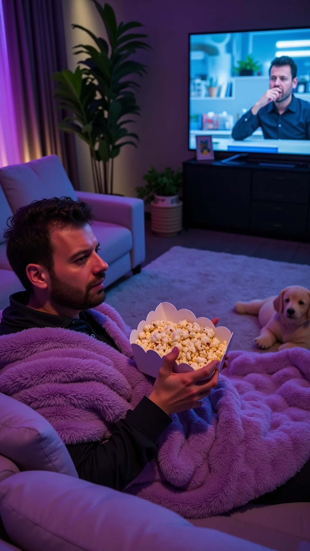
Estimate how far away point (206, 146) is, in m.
4.438
